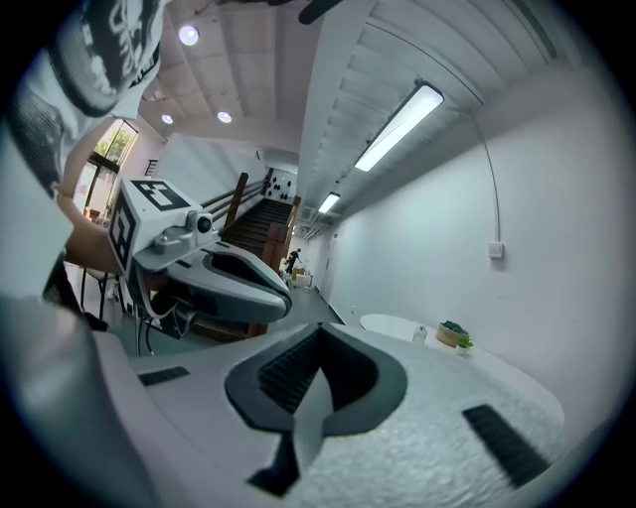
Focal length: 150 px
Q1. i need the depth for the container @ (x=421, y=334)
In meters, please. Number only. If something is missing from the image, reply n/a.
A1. 0.64

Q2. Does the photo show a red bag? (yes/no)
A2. no

